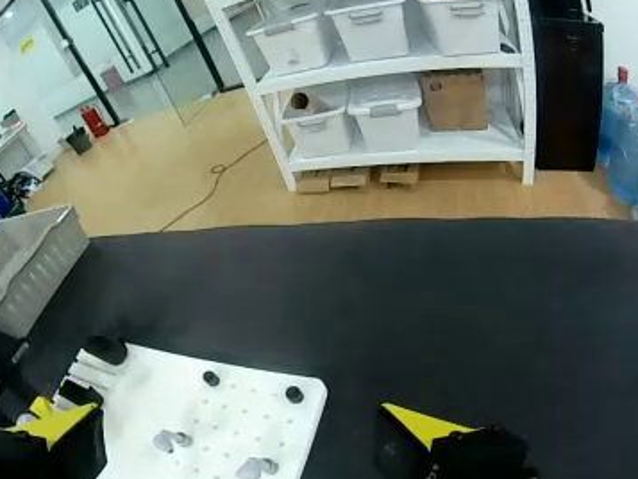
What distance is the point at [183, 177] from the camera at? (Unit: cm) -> 234.9
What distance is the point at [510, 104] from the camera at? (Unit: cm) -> 163.9
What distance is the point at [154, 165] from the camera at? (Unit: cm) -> 266.6
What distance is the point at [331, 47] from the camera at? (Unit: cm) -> 143.9
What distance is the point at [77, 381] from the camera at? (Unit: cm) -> 33.6
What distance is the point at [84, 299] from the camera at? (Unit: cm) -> 45.3
